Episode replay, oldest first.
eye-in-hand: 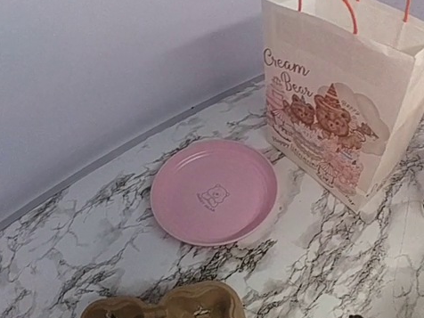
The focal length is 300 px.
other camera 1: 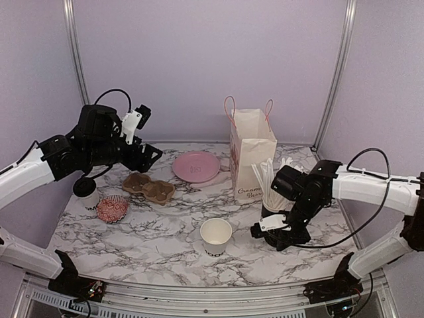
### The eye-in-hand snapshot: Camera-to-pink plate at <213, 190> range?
around 48.2cm

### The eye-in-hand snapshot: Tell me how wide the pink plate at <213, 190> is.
around 19.5cm

